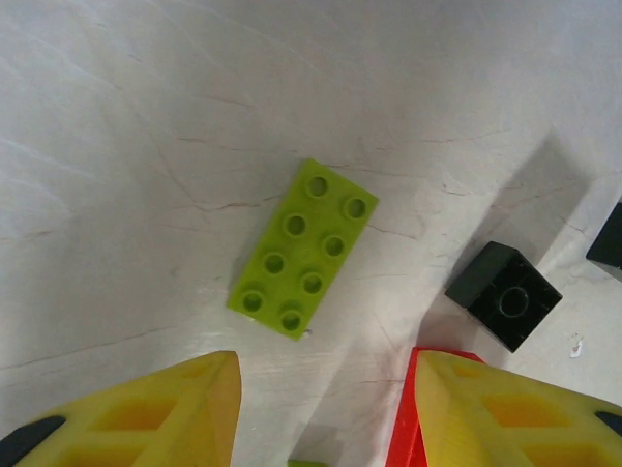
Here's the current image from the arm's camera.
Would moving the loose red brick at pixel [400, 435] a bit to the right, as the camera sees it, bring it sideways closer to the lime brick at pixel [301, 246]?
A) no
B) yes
A
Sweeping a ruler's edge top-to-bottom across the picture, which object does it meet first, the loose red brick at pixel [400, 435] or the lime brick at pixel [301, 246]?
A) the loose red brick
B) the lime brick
B
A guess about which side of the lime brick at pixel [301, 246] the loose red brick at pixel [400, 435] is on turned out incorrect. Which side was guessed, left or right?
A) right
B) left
B
